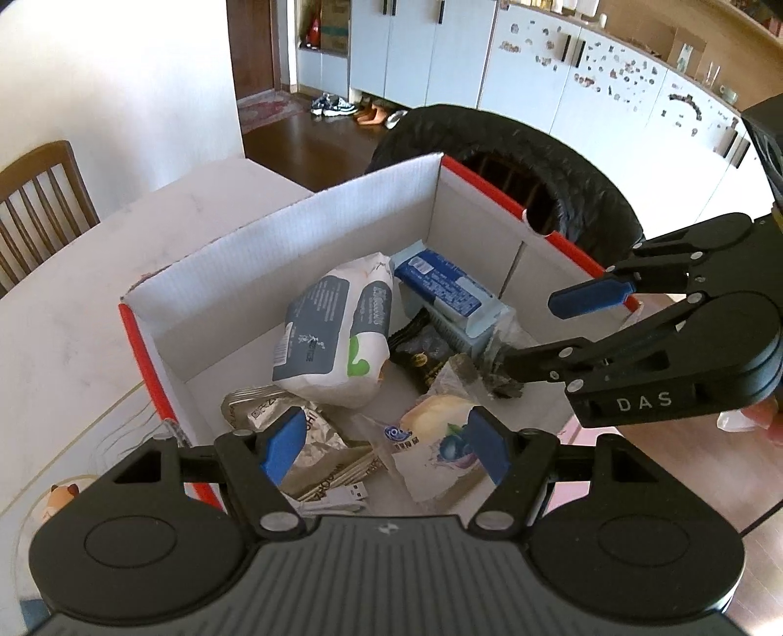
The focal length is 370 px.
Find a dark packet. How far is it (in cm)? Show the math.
Position in the image: (420, 350)
Edge pixels: (403, 368), (441, 336)
Size in the image = sqrt((441 - 403)^2 + (368 - 336)^2) = 50 px
Physical size: about 3.7 cm
Distance from the camera = focal length * physical size / size in the image = 370 * 3.7 / 50 = 27.4 cm
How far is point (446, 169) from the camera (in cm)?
29.2
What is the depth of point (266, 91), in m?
2.52
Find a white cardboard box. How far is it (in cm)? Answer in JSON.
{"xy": [205, 321], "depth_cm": 23.9}
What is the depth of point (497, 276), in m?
0.30
